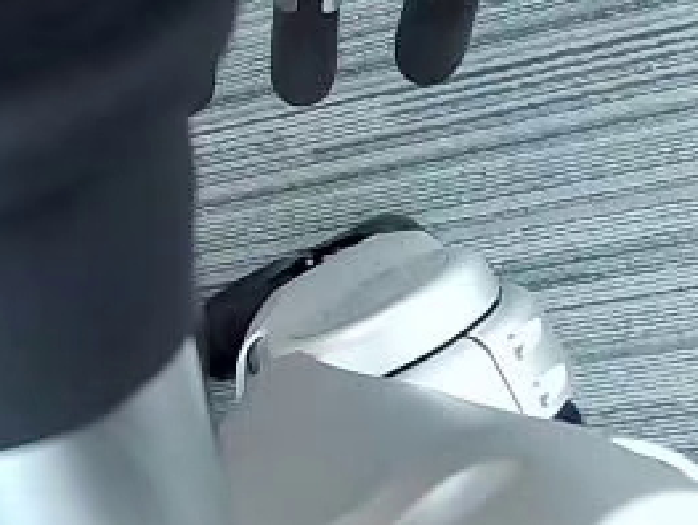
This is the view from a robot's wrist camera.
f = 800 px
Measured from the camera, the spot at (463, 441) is 6.2 inches away.
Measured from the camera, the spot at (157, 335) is 2.6 inches away.
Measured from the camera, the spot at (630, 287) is 22.9 inches away.
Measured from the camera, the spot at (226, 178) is 23.5 inches away.
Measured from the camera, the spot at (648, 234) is 23.0 inches away.
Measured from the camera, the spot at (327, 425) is 8.3 inches away.
